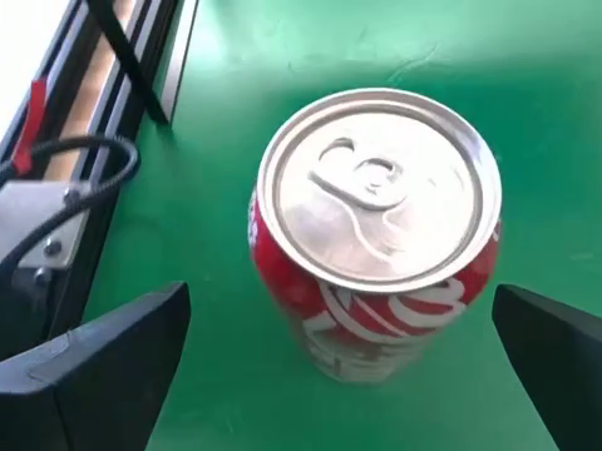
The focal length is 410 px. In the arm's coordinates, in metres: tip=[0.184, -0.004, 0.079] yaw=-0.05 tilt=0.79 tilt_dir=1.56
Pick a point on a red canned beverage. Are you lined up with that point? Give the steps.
Red canned beverage: pixel (375, 238)
Spot straight below the gripper: (343, 300)
Gap right in the picture ≈ 0.006 m
Gap up in the picture ≈ 0.006 m
Picture right, in the arm's axes = (cos(yaw), sin(yaw)) = (cos(-0.05), sin(-0.05)) = (0.999, -0.050)
Picture up, in the arm's axes = (-sin(yaw), cos(yaw)) = (0.050, 0.999)
Move = gap right * picture right + gap up * picture up = 0.006 * (0.999, -0.050) + 0.006 * (0.050, 0.999) = (0.006, 0.006) m
Goal = tip + move = (0.184, -0.004) + (0.006, 0.006) = (0.190, 0.002) m
Distance to move = sqrt(0.006^2 + 0.006^2) = 0.008 m
Lined up (within 0.02 m)? 0.008 < 0.02, so yes
